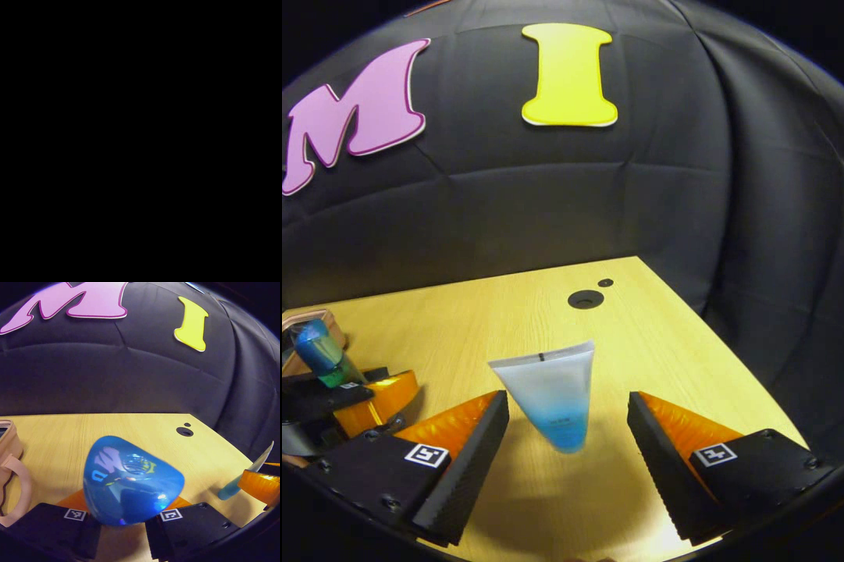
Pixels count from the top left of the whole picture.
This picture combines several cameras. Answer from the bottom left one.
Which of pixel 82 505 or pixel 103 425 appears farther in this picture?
pixel 103 425

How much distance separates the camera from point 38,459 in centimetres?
16.4

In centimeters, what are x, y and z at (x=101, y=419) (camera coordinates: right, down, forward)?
(-10.8, -0.8, 34.1)

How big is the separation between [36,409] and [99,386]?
0.218 m

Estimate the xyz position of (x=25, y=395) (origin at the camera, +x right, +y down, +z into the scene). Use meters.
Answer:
(-0.320, -0.090, 0.235)

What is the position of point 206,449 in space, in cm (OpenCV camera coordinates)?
(17.5, 7.8, 28.8)

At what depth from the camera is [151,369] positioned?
317mm

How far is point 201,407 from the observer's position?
477mm

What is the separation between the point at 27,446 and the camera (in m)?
0.182

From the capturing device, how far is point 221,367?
394 millimetres

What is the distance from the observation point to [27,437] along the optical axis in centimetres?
20.5

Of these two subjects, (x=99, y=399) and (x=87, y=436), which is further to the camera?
(x=99, y=399)

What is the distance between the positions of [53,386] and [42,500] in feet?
0.972

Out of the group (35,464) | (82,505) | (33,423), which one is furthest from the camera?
(33,423)

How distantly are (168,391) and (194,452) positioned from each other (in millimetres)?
226

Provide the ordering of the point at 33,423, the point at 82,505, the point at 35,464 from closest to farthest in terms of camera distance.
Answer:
the point at 82,505, the point at 35,464, the point at 33,423

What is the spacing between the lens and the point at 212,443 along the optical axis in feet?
1.035

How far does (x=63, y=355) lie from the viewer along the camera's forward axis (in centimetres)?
21.0

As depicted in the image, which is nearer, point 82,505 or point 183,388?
point 82,505

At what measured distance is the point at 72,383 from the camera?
27.1 centimetres

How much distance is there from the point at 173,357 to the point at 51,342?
0.328m

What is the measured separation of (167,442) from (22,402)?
1.431ft

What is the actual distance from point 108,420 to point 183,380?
27.9cm
